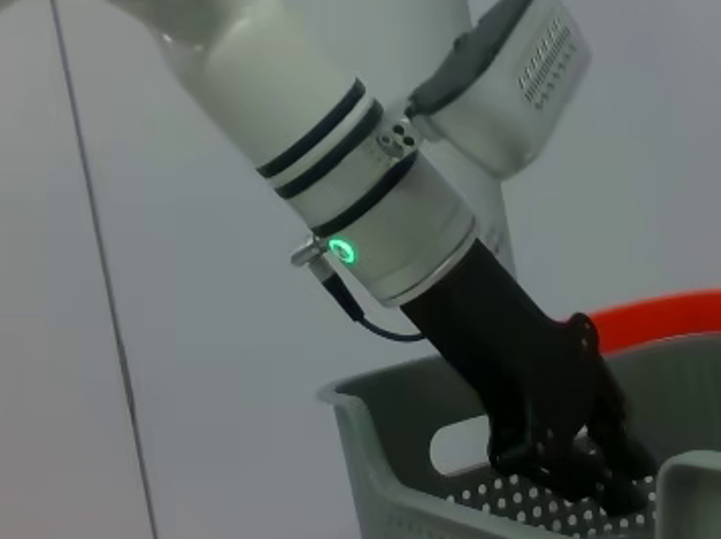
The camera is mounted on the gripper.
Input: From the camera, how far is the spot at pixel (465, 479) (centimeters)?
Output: around 65.2 cm
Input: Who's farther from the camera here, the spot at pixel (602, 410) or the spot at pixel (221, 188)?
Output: the spot at pixel (221, 188)
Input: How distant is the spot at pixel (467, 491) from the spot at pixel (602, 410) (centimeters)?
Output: around 11.9 cm
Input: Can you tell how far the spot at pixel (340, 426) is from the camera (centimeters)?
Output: around 56.6 cm
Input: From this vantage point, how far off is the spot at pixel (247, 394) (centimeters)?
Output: around 93.8 cm
